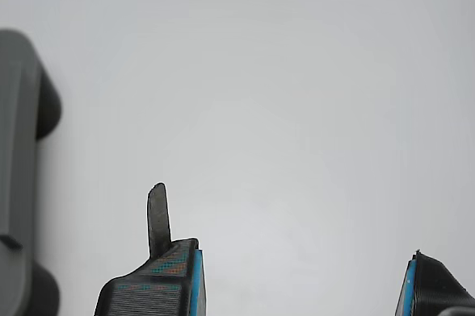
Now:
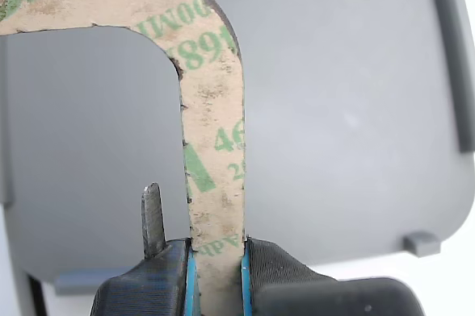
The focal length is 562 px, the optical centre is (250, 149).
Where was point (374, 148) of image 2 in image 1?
out of view
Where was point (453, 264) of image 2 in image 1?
out of view
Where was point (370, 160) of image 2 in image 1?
out of view
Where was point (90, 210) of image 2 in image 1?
out of view
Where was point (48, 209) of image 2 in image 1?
out of view
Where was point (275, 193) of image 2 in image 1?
out of view
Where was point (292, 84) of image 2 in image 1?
out of view
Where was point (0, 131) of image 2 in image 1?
out of view
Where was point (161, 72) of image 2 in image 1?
out of view
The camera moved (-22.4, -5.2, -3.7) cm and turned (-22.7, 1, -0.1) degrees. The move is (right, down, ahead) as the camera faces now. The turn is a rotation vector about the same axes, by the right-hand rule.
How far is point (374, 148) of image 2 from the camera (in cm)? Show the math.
In image 1: out of view, so can't triangulate
Depth ≈ 27.3 cm
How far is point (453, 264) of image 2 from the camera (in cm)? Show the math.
In image 1: out of view, so can't triangulate
Depth ≈ 28.9 cm
